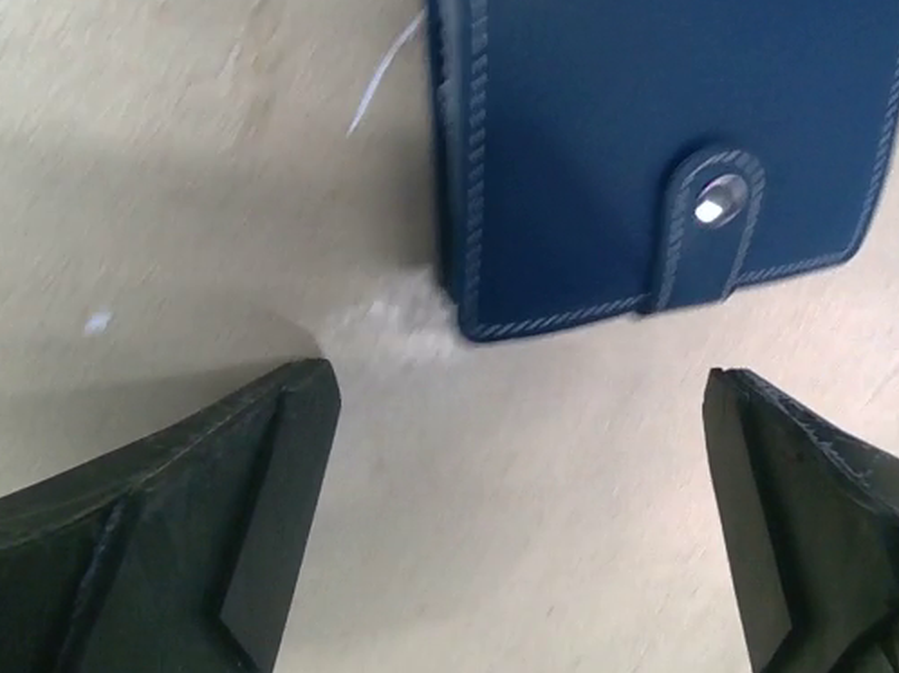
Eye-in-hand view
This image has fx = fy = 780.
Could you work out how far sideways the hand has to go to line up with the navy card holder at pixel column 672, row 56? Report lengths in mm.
28 to the right

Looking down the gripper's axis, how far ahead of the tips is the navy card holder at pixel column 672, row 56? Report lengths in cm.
4

